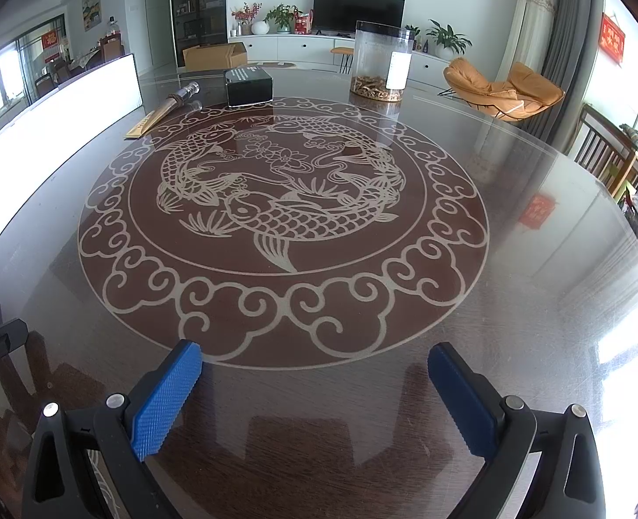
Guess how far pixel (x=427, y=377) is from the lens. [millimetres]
113 millimetres.
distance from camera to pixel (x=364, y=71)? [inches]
12.7 inches.
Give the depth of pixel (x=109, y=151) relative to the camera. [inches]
9.2 inches.
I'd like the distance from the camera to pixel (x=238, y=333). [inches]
4.8 inches.
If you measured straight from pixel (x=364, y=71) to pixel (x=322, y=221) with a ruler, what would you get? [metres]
0.299 metres.
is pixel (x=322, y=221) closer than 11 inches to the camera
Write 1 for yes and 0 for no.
1
